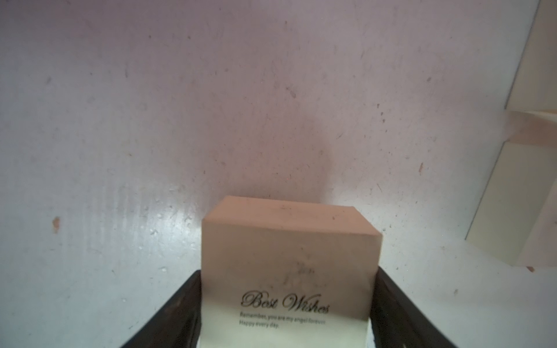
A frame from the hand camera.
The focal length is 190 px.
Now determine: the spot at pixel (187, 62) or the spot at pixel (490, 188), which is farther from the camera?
The spot at pixel (490, 188).
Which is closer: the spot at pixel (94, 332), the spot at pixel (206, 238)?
The spot at pixel (206, 238).
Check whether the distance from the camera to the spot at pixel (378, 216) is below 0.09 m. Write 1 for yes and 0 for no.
0
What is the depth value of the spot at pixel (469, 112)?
~0.152 m.
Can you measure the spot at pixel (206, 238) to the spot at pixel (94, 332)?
~0.123 m.
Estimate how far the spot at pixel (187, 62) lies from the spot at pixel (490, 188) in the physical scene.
~0.257 m.
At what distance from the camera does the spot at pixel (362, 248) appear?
~0.085 m.
